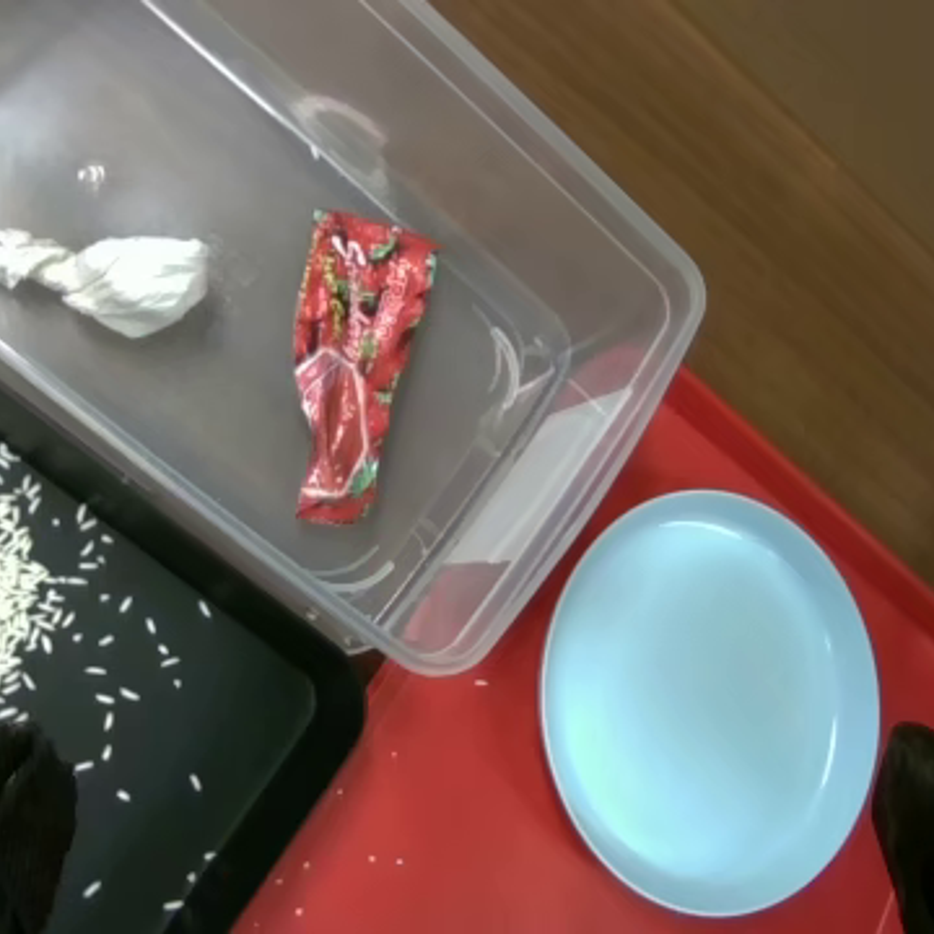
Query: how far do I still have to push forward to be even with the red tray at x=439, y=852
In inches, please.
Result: Estimated 6.4 inches.
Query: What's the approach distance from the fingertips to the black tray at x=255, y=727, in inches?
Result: Estimated 6.8 inches.
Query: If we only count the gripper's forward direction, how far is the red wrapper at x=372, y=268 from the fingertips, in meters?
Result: Looks like 0.293 meters.
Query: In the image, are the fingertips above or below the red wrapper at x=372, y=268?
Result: The fingertips appear below the red wrapper at x=372, y=268 in the image.
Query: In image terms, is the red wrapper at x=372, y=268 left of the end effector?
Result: Yes
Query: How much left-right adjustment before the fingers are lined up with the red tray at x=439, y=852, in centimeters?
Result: It's 1.3 centimeters left.
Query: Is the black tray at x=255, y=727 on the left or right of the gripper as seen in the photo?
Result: Pretty sure it's left.
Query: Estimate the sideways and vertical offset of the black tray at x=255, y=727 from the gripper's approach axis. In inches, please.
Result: You'd move 3.2 inches left and 6.1 inches down.
